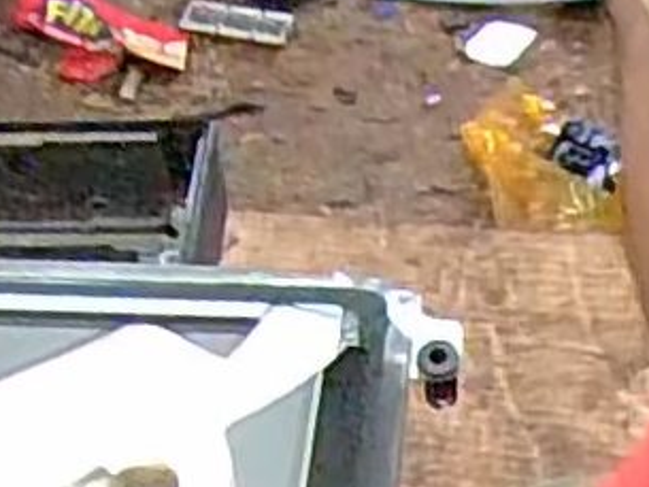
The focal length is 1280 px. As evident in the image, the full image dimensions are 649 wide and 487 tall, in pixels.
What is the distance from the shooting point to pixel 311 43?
101.0 cm

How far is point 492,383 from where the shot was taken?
2.499ft

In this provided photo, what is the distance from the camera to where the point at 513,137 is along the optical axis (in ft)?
2.909

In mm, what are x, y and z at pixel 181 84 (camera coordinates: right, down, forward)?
(-106, -120, 994)

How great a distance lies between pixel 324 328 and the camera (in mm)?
366

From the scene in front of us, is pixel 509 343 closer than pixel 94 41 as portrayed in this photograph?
Yes

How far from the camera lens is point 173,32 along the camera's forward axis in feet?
3.352

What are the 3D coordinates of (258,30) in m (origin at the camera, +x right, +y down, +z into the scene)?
(-0.050, -0.165, 1.022)

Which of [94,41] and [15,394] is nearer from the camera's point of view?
[15,394]

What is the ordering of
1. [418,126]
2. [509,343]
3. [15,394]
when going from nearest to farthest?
[15,394]
[509,343]
[418,126]

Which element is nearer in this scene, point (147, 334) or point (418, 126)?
point (147, 334)

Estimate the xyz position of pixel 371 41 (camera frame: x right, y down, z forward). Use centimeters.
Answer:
(3.7, -15.5, 99.9)

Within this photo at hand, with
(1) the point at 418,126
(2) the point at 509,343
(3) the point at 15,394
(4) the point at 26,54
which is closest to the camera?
(3) the point at 15,394

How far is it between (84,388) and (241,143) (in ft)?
1.891

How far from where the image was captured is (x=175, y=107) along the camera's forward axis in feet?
3.246

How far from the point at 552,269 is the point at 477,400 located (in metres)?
0.110

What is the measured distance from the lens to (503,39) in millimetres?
988

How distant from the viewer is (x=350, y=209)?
880 mm

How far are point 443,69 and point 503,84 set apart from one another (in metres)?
0.052

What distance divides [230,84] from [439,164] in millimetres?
184

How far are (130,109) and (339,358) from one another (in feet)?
2.181

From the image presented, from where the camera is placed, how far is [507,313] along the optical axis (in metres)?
0.793

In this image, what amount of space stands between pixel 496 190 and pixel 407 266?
0.086m
